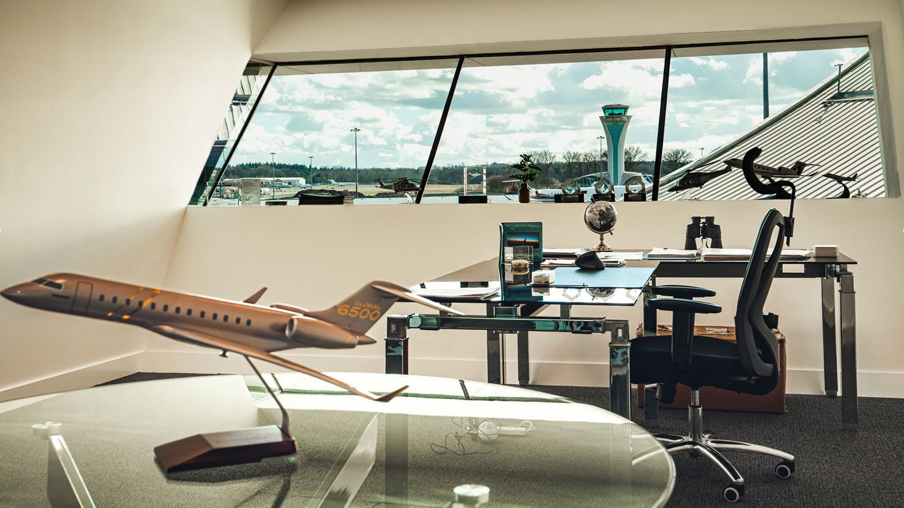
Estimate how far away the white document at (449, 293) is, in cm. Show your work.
Opposite edges: (413, 292), (499, 292)
Physical span ≈ 28.0 cm
Span in pixels = 499 - 413 = 86 px
Focal length ≈ 750 px
Depth = focal length * physical span / span in pixels = 750 * 28.0 / 86 = 244.2 cm
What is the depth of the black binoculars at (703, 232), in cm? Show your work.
Opposite edges: (685, 233), (721, 233)
Physical span ≈ 19.4 cm
Span in pixels = 721 - 685 = 36 px
Depth = focal length * physical span / span in pixels = 750 * 19.4 / 36 = 404.2 cm
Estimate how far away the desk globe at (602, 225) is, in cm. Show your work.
Opposite edges: (600, 200), (600, 252)
Physical span ≈ 27.4 cm
Span in pixels = 252 - 200 = 52 px
Depth = focal length * physical span / span in pixels = 750 * 27.4 / 52 = 395.2 cm
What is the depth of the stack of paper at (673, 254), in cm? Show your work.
Opposite edges: (646, 253), (699, 255)
Physical span ≈ 27.2 cm
Span in pixels = sqrt((699 - 646)^2 + (255 - 253)^2) = 53 px
Depth = focal length * physical span / span in pixels = 750 * 27.2 / 53 = 384.9 cm
